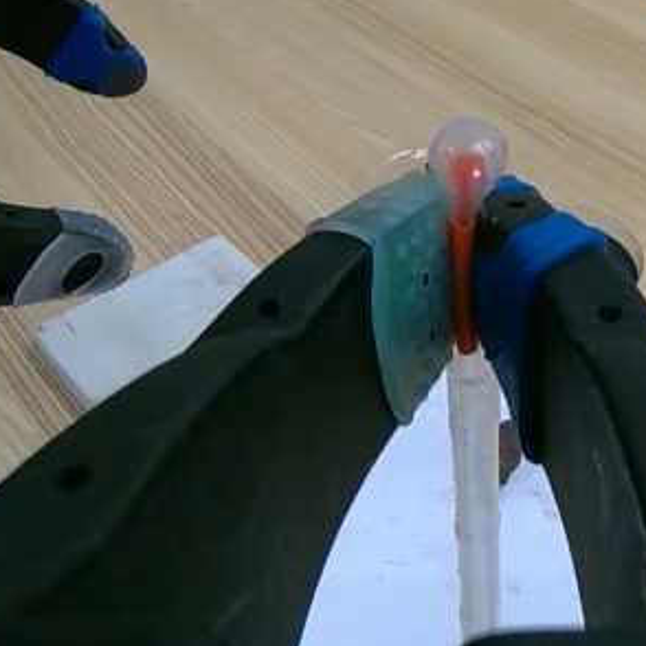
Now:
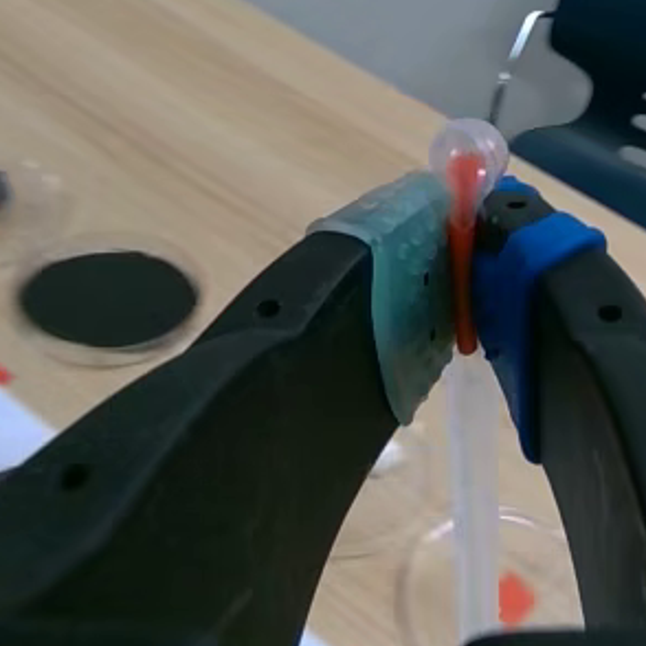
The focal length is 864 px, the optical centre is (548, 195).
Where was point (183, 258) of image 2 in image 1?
[616, 228]
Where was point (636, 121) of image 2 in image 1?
out of view
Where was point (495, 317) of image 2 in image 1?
on the gripper
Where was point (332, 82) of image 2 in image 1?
out of view
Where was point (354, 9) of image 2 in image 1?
out of view
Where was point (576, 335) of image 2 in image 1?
on the gripper
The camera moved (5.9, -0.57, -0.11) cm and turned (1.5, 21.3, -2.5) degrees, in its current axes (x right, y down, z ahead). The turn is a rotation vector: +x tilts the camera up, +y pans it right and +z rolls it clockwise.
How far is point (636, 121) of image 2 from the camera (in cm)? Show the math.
Same point in image 1: out of view, so can't triangulate
Estimated depth ≈ 133.3 cm
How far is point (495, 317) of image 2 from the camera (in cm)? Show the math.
Same point in image 1: it moves with the camera, so can't triangulate
Estimated depth ≈ 11.3 cm
